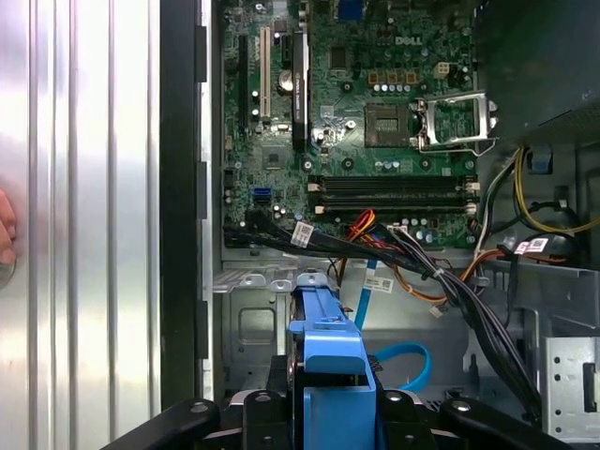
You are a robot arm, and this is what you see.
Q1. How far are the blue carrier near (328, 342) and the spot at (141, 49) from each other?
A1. About 38.1 cm.

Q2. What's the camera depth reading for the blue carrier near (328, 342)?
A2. About 11.4 cm.

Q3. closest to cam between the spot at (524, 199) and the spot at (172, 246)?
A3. The spot at (172, 246).

